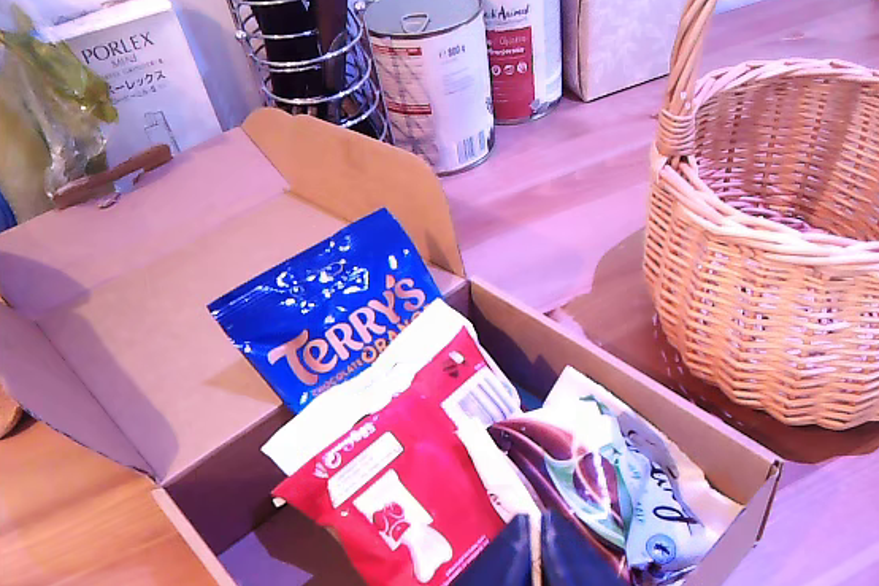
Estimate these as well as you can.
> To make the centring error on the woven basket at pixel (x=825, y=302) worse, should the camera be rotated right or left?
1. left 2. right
1. left
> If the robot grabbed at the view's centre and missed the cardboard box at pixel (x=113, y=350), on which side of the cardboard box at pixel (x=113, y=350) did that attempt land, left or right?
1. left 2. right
2. right
